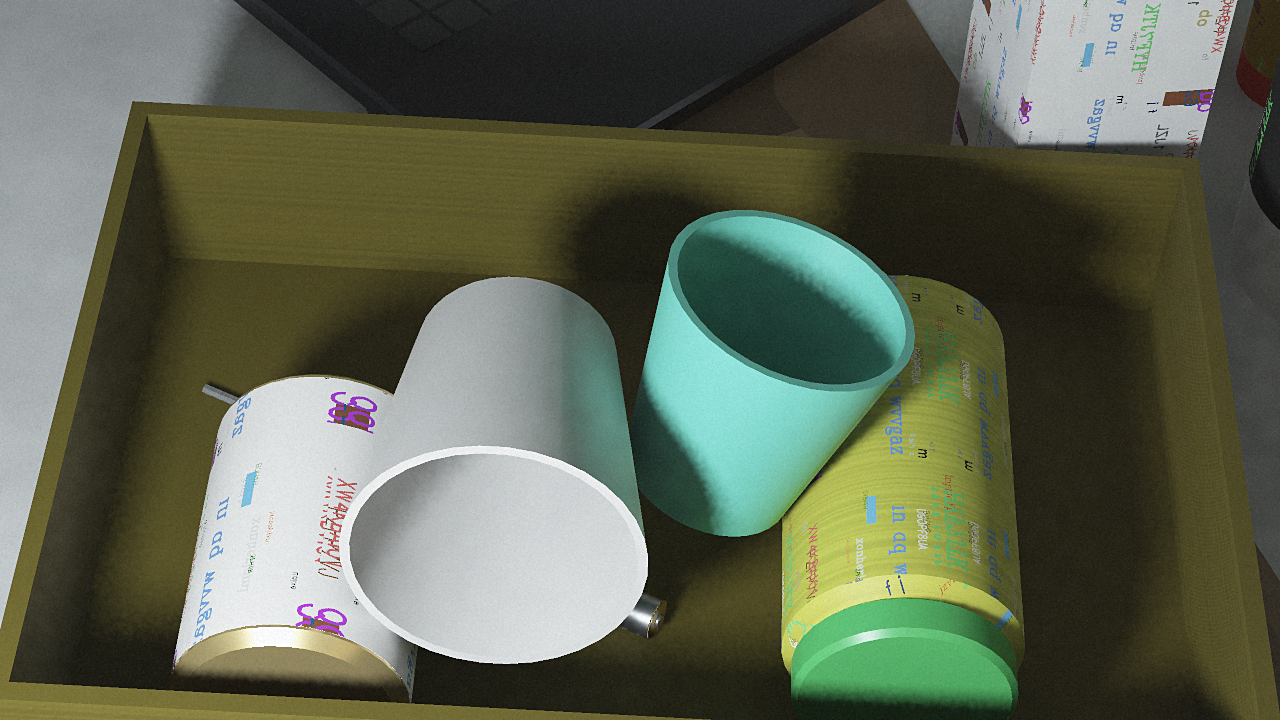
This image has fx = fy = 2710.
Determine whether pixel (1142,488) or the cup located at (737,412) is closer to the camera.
The cup located at (737,412).
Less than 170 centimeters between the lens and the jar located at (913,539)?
Yes.
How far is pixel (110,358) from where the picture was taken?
91.7 centimeters.
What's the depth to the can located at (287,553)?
82.5 centimeters.
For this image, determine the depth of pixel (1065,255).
99.3 centimeters.
